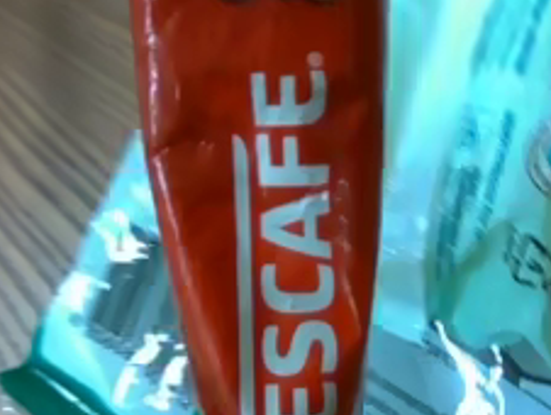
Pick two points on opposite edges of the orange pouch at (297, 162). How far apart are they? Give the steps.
Physical span ≈ 2.4 cm
Endpoints: (149, 162), (381, 162)
Span in the image = 381 - 149 = 232 px
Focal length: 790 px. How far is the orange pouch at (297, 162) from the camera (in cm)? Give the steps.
Distance = focal length × physical span / span in the image = 790 × 2.4 / 232 = 8.2 cm
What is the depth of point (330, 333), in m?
0.082
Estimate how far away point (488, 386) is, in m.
0.152
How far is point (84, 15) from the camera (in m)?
0.230
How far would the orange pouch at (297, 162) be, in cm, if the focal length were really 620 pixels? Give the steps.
Distance = focal length × physical span / span in the image = 620 × 2.4 / 232 = 6.4 cm
